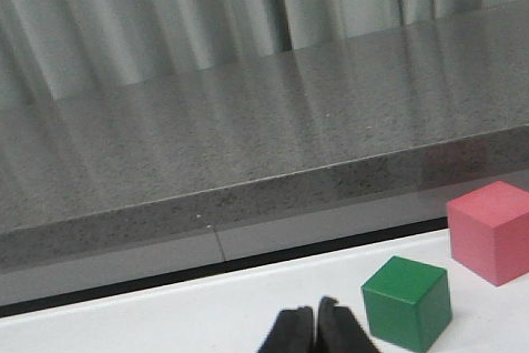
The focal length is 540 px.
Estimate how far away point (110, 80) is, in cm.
112.7
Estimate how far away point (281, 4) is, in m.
1.095
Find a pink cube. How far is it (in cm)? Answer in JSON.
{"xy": [498, 222], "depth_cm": 43.9}
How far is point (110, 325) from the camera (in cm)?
52.6
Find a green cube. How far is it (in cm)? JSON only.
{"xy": [407, 296], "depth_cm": 39.4}
